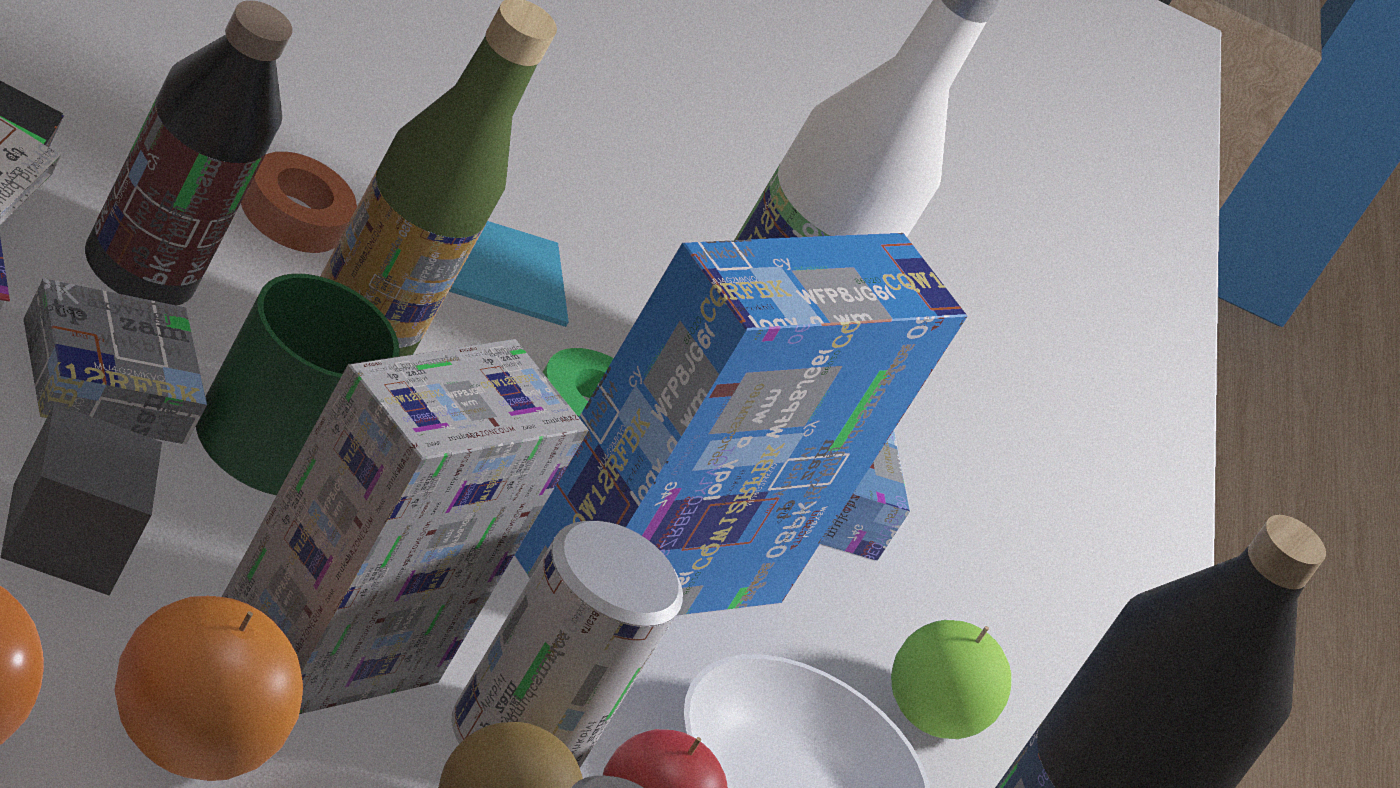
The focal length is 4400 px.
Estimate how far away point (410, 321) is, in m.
2.188
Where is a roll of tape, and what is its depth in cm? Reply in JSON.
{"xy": [292, 216], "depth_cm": 227.9}
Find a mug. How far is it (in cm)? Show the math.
Location: (287, 374)
Opposite edges: (211, 457), (356, 292)
Span in pixels = sqrt((356 - 211)**2 + (457 - 292)**2) = 220 px
Physical span ~ 10.7 cm
Depth = focal length * physical span / span in pixels = 4400 * 10.7 / 220 = 214.0 cm
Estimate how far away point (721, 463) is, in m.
2.121
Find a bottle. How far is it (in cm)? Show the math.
Location: (441, 180)
Opposite edges: (393, 139), (499, 197)
Span in pixels = sqrt((499 - 393)**2 + (197 - 139)**2) = 121 px
Physical span ~ 5.9 cm
Depth = focal length * physical span / span in pixels = 4400 * 5.9 / 121 = 214.5 cm
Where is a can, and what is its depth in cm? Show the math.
Location: (575, 637)
Opposite edges: (527, 722), (640, 535)
Span in pixels = sqrt((640 - 527)**2 + (722 - 535)**2) = 218 px
Physical span ~ 10.0 cm
Depth = focal length * physical span / span in pixels = 4400 * 10.0 / 218 = 201.8 cm
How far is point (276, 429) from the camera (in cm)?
211.0
